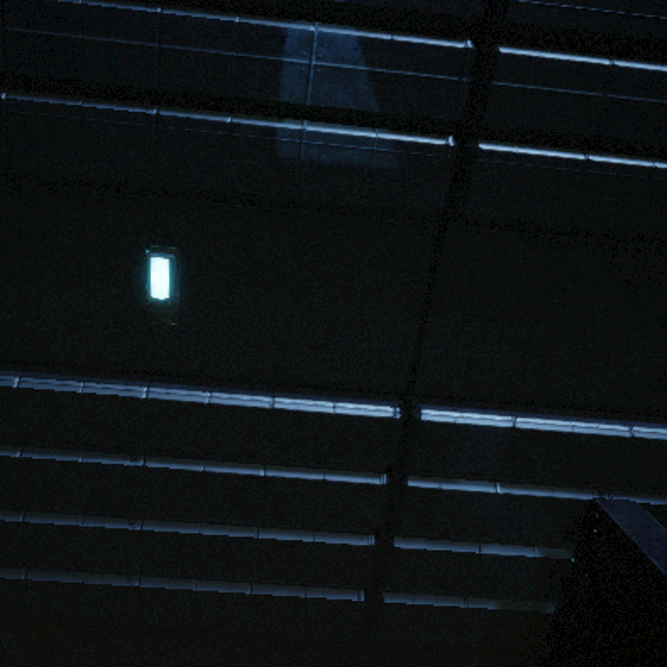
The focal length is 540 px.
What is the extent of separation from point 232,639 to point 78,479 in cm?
342

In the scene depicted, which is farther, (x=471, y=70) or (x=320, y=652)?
(x=320, y=652)

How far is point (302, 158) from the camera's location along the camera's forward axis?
5.53 m

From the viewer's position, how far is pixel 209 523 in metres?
7.08

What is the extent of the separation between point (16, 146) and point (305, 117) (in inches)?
118

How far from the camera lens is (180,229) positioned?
5800 millimetres

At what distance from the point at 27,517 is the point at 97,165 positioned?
4.56 metres

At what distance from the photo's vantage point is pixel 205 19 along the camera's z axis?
4.93 m

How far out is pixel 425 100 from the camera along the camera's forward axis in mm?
5521

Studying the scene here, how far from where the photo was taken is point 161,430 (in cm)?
641

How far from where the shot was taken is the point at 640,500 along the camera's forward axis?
25.4 ft

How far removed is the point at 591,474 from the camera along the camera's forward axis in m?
7.46

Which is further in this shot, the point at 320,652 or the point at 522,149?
the point at 320,652

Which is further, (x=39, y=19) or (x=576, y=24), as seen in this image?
(x=576, y=24)

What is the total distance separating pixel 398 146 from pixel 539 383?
11.4 feet

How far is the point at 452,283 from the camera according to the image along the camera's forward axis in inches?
256

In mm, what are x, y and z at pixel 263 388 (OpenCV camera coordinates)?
(-911, 673, 6743)

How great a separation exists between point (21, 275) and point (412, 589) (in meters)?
6.63

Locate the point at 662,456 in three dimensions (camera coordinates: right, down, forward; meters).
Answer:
(4.05, 1.51, 7.50)

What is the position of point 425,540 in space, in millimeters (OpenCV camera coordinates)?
(1163, 2734, 7600)

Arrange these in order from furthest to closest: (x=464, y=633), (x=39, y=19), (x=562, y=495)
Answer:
(x=464, y=633) > (x=562, y=495) > (x=39, y=19)

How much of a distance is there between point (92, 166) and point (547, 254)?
5136mm

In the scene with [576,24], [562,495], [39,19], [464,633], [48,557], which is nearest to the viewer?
[39,19]
